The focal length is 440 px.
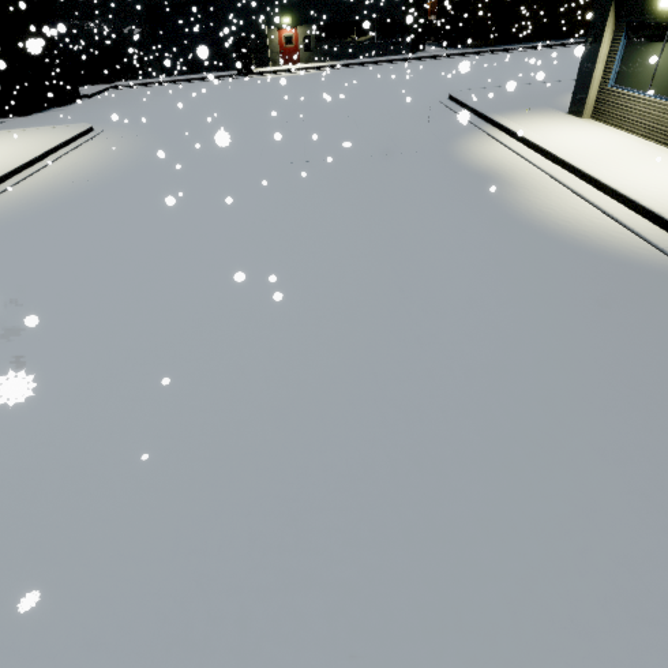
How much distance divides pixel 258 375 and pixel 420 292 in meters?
2.85

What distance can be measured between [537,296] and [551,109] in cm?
1175

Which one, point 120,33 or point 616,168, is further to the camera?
point 120,33

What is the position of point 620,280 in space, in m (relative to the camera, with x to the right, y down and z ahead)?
(4.18, -0.78, 6.62)

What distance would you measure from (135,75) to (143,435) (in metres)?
38.0

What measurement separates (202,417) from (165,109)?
22812 mm

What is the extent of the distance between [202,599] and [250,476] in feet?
3.61

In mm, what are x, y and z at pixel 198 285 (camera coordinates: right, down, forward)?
(-2279, -804, 7186)

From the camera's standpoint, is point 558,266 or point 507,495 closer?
point 507,495

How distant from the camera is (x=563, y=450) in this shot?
4.24 meters

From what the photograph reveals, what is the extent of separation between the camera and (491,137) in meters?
13.6

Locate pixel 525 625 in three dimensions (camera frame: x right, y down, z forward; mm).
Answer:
(1314, 2012, 3071)

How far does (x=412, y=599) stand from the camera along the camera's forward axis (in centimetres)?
322

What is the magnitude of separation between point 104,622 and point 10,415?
3.00m

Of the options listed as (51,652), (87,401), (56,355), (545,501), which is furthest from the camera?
(56,355)

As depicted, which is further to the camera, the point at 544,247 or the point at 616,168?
the point at 616,168

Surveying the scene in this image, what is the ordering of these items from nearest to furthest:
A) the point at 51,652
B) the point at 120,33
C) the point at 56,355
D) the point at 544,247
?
the point at 51,652, the point at 56,355, the point at 544,247, the point at 120,33

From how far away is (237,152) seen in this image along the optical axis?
14.2 meters

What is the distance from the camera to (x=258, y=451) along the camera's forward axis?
14.3ft

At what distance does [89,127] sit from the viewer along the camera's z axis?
1826 cm

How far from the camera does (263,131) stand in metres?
16.5

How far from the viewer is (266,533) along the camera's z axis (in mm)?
3670

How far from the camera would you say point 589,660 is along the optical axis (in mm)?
2901
